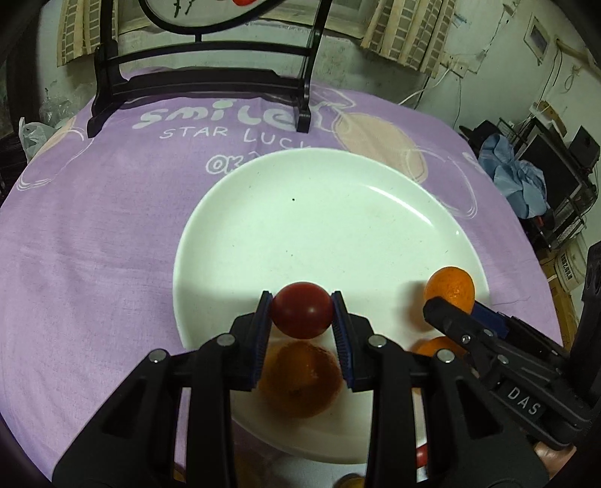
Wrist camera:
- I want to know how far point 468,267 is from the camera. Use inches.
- Approx. 7.1 inches.
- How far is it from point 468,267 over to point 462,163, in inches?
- Approx. 11.1 inches.
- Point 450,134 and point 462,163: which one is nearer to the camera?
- Point 462,163.
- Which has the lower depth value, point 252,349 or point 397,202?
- Point 252,349.
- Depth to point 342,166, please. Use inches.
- Approx. 8.6 inches.
